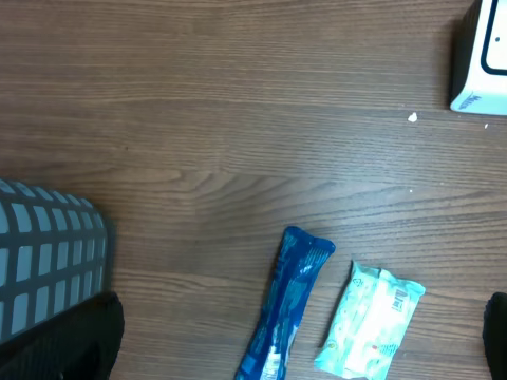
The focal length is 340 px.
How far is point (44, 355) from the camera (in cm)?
6.5
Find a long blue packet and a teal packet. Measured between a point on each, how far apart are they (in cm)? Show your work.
Long blue packet: pixel (307, 251), depth: about 37.7 cm
Teal packet: pixel (379, 300), depth: about 37.3 cm
Offset across the image: about 9.4 cm
Depth offset = 37.7 - 37.3 = 0.4 cm
Total distance = sqrt(offset across the image^2 + depth offset^2) = sqrt(9.4^2 + 0.4^2) = 9.4 cm
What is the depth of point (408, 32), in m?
0.423
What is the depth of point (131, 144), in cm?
42.1
